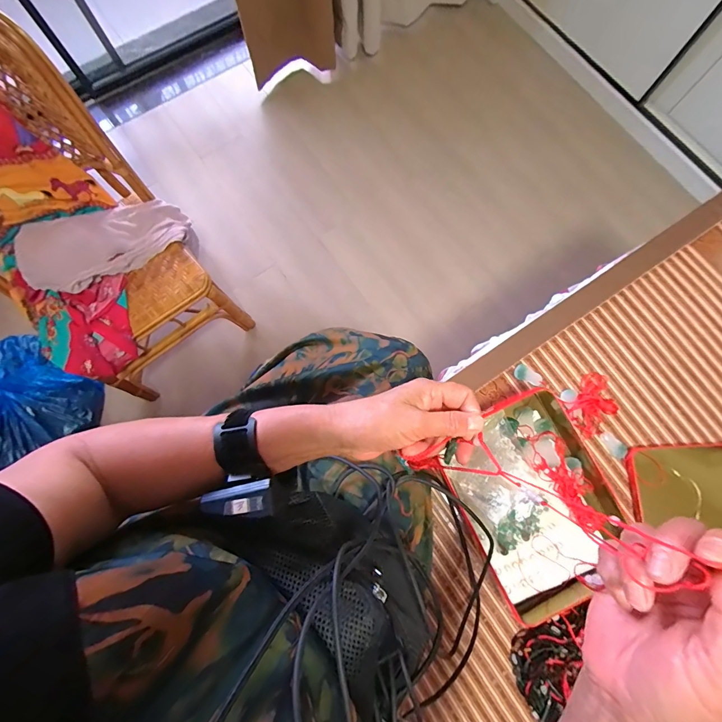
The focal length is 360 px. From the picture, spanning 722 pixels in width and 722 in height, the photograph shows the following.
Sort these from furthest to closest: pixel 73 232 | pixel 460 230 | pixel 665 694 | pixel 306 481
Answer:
pixel 460 230
pixel 73 232
pixel 306 481
pixel 665 694

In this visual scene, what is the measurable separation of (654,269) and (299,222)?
885 mm

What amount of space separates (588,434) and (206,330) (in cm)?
92.5

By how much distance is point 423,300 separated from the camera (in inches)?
39.97

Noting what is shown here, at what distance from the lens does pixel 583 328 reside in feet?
1.798

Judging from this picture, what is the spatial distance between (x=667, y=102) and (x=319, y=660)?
164.2cm

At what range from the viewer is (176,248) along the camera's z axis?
2.555 ft

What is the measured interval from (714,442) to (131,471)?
0.722 metres

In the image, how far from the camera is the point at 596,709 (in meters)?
0.221

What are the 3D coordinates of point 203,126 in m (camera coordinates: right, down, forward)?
(-0.486, -0.723, 1.115)

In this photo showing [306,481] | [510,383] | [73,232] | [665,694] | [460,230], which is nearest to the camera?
[665,694]

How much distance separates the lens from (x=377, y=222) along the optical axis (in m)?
1.082

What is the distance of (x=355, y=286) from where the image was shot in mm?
1017

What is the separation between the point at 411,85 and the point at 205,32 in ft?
2.270

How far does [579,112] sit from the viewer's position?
126.1 cm

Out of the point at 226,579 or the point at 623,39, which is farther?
the point at 623,39

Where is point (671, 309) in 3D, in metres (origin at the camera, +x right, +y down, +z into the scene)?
(0.480, -0.080, 0.559)

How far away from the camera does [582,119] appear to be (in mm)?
1256

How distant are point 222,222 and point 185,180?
0.520 ft

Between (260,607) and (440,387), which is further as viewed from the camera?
(440,387)

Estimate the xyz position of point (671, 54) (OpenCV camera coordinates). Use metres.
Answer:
(0.881, -0.871, 1.027)

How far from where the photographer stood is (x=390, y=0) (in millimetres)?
1147

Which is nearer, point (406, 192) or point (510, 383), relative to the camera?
point (510, 383)
